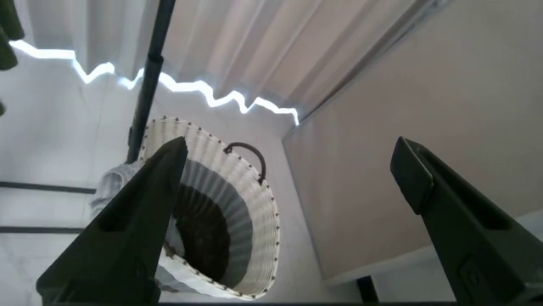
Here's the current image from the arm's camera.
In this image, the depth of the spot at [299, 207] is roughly 55.6in.
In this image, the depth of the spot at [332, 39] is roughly 52.5in.
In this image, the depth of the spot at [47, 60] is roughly 44.4in.
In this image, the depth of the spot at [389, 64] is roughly 44.8in.
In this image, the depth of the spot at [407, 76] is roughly 41.9in.
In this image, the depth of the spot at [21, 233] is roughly 31.8in.
